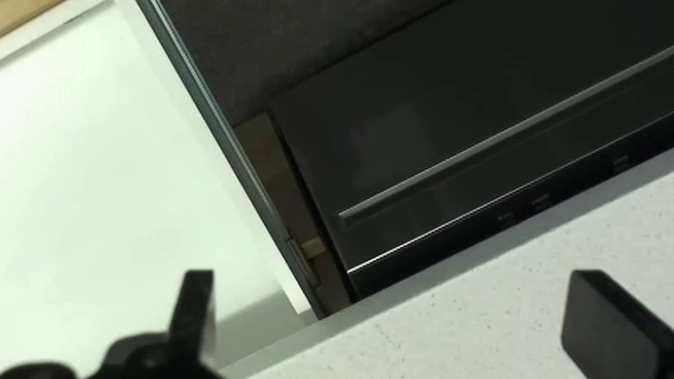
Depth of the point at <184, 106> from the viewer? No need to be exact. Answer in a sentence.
In camera coordinates, the point at <184, 106> has a depth of 48 cm.
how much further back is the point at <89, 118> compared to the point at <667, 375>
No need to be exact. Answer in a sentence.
Measured from the camera, the point at <89, 118> sits behind the point at <667, 375> by 43 cm.
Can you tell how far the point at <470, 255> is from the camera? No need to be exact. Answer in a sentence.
Looking through the camera, the point at <470, 255> is about 50 cm away.
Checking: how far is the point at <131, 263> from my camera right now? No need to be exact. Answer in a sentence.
From where the picture was taken, the point at <131, 263> is about 60 cm away.
